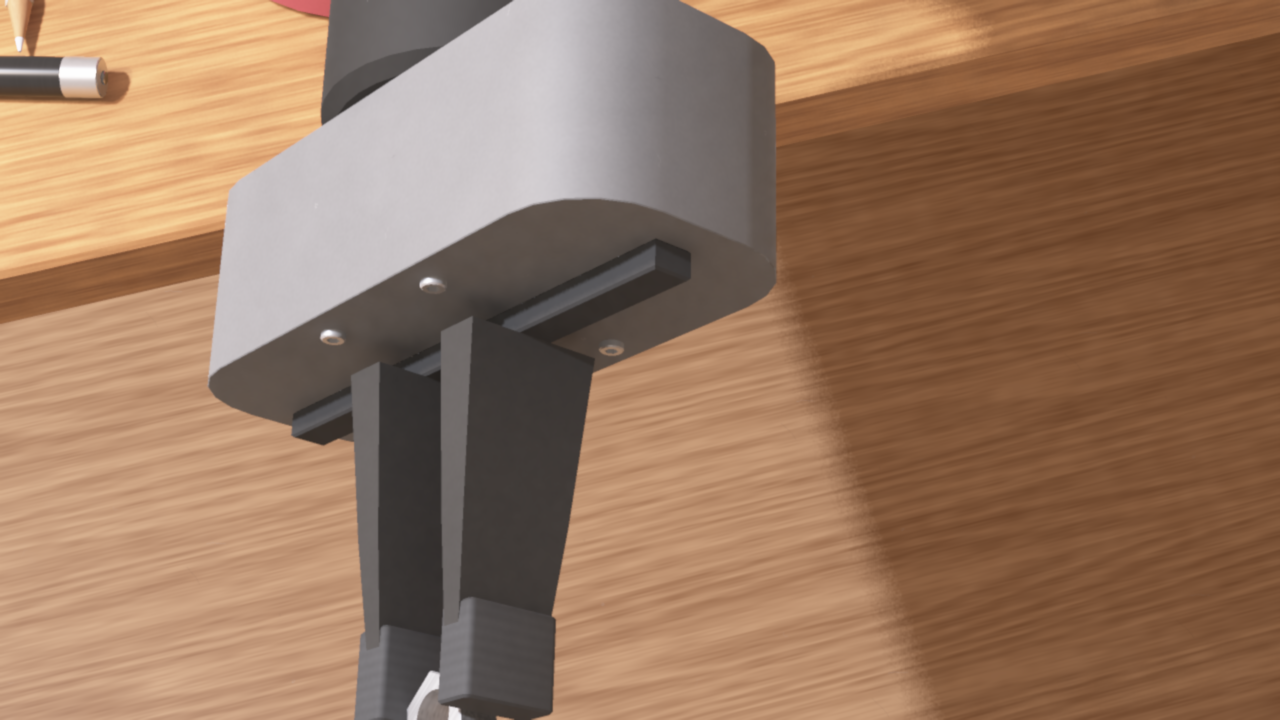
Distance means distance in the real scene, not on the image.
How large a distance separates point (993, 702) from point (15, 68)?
0.987 m

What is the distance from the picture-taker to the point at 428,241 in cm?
37.7

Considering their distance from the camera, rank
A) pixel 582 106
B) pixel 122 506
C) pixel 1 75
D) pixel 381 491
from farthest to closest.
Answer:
pixel 122 506
pixel 1 75
pixel 381 491
pixel 582 106

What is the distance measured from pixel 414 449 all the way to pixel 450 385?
0.026 metres

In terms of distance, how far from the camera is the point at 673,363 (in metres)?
1.658

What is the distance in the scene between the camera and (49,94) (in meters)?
0.723

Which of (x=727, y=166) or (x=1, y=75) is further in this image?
(x=1, y=75)

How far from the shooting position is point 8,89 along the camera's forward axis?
0.721 m

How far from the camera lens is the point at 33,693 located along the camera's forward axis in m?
1.533

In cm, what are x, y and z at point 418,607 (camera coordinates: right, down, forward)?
(-4.3, 4.7, 39.6)

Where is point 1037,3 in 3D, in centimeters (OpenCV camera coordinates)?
(14.2, -12.7, 73.9)

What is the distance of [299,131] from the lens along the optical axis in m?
0.720

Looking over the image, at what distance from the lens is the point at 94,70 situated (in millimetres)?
718

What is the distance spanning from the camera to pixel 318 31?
0.741m

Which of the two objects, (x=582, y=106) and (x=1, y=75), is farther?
(x=1, y=75)

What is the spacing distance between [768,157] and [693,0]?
37.3cm

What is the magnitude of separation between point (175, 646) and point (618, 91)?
1.264 meters
